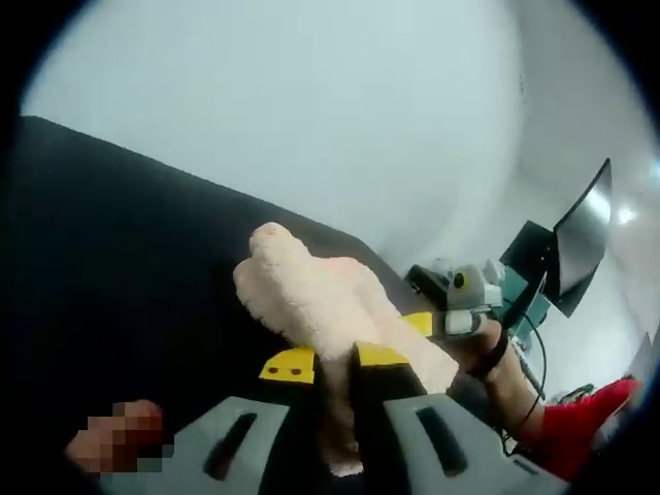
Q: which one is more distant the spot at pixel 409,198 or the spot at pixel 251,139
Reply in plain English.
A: Looking at the spot at pixel 409,198 and the spot at pixel 251,139, the one further back is the spot at pixel 409,198.
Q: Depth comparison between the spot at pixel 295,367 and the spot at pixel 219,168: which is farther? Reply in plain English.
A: Of the spot at pixel 295,367 and the spot at pixel 219,168, the camera is farther from the spot at pixel 219,168.
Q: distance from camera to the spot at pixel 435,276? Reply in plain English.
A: The distance between the lens and the spot at pixel 435,276 is 1.345 m.
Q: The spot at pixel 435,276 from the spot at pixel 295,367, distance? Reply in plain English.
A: The distance from the spot at pixel 435,276 to the spot at pixel 295,367 is 1.435 m.
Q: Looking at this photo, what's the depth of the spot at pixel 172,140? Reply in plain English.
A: The camera is separated from the spot at pixel 172,140 by 0.299 m.
